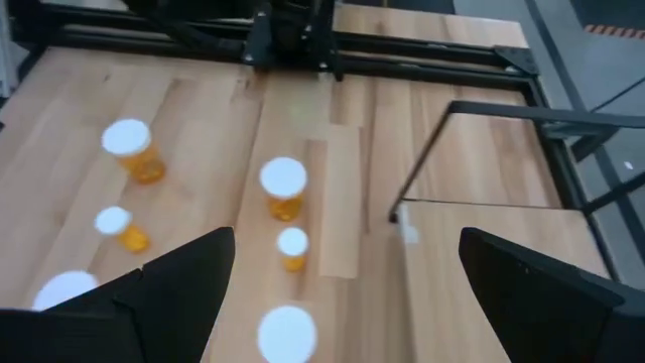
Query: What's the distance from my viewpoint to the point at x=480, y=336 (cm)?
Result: about 27.4 centimetres
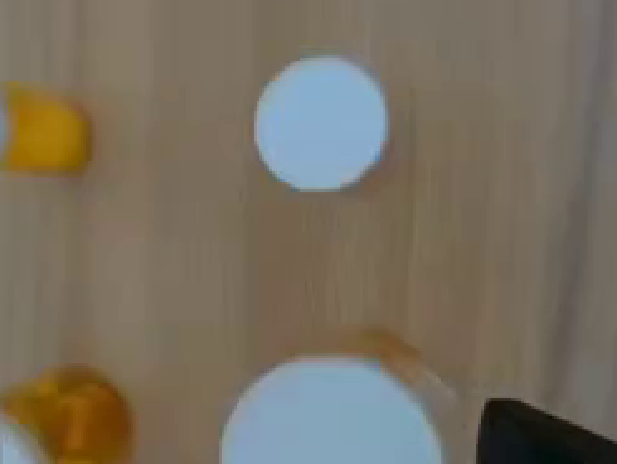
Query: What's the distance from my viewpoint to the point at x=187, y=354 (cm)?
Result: about 23.5 centimetres
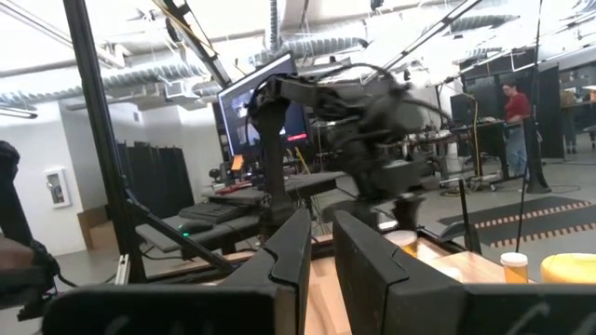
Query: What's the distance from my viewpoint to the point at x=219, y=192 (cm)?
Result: about 143.3 centimetres
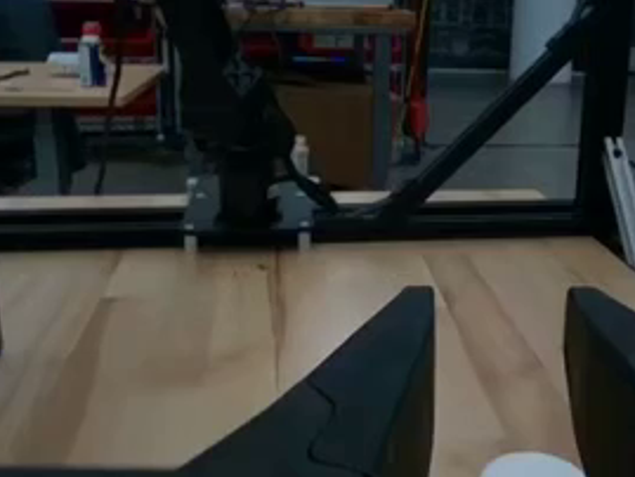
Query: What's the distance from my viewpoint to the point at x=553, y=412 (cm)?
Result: about 47.5 centimetres
